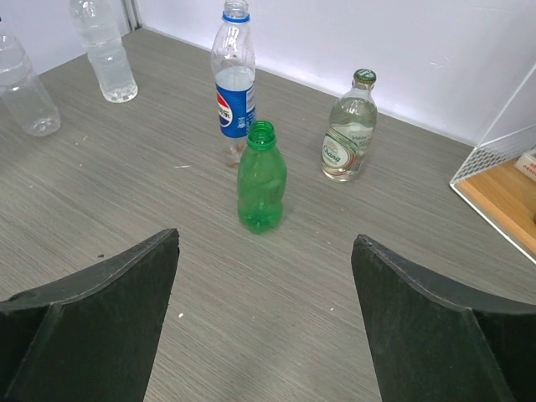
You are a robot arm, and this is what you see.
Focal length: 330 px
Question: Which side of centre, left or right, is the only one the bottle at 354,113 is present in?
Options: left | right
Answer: right

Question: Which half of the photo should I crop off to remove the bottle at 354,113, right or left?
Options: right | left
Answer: right

